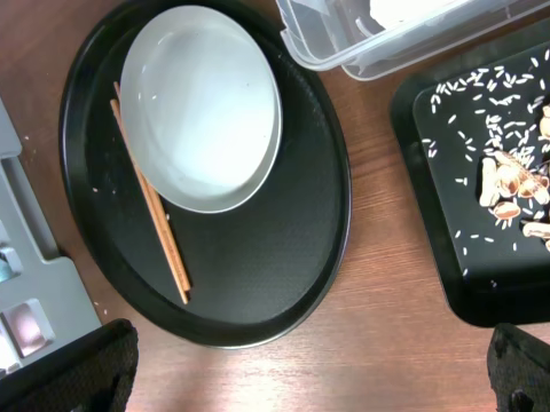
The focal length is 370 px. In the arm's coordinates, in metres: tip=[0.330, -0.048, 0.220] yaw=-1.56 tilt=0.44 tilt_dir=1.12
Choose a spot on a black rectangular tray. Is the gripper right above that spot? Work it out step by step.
Black rectangular tray: pixel (524, 285)
Where the gripper would land: (417, 195)
Offset right in the picture ≈ 0.081 m
Offset up in the picture ≈ -0.068 m
Picture right, in the arm's axes = (cos(yaw), sin(yaw)) = (cos(-1.56), sin(-1.56)) = (0.011, -1.000)
Picture up, in the arm's axes = (-sin(yaw), cos(yaw)) = (1.000, 0.011)
Move = offset right · picture right + offset up · picture up = 0.081 · (0.011, -1.000) + (-0.068) · (1.000, 0.011) = (-0.067, -0.082) m
New position = tip + move = (0.330, -0.048) + (-0.067, -0.082) = (0.263, -0.130) m
Length of the move = √((-0.067)² + (-0.082)²) = 0.106 m
Lined up (within 0.02 m)? 0.106 ≥ 0.02, so no
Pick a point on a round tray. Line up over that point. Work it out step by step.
Round tray: pixel (261, 251)
Where the gripper would land: (417, 195)
Offset right in the picture ≈ -0.151 m
Offset up in the picture ≈ -0.076 m
Picture right, in the arm's axes = (cos(yaw), sin(yaw)) = (cos(-1.56), sin(-1.56)) = (0.011, -1.000)
Picture up, in the arm's axes = (-sin(yaw), cos(yaw)) = (1.000, 0.011)
Move = offset right · picture right + offset up · picture up = -0.151 · (0.011, -1.000) + (-0.076) · (1.000, 0.011) = (-0.078, 0.150) m
New position = tip + move = (0.330, -0.048) + (-0.078, 0.150) = (0.252, 0.102) m
Length of the move = √((-0.078)² + 0.150²) = 0.169 m
Lined up to begin with (within 0.02 m)? 0.169 ≥ 0.02, so no
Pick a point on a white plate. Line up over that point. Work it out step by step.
White plate: pixel (201, 98)
Where the gripper would land: (417, 195)
Offset right in the picture ≈ -0.213 m
Offset up in the picture ≈ 0.072 m
Picture right, in the arm's axes = (cos(yaw), sin(yaw)) = (cos(-1.56), sin(-1.56)) = (0.011, -1.000)
Picture up, in the arm's axes = (-sin(yaw), cos(yaw)) = (1.000, 0.011)
Move = offset right · picture right + offset up · picture up = -0.213 · (0.011, -1.000) + 0.072 · (1.000, 0.011) = (0.070, 0.214) m
New position = tip + move = (0.330, -0.048) + (0.070, 0.214) = (0.400, 0.166) m
Length of the move = √(0.070² + 0.214²) = 0.225 m
Lined up to begin with (within 0.02 m)? 0.225 ≥ 0.02, so no
